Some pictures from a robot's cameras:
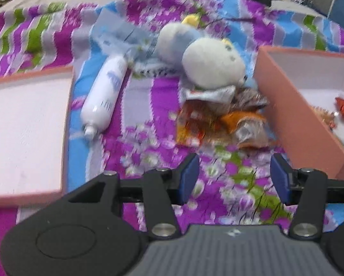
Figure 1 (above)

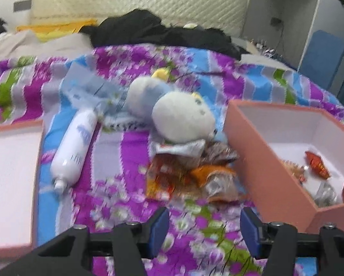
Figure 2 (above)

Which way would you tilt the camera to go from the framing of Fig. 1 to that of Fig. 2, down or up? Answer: up
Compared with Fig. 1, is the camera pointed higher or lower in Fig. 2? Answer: higher
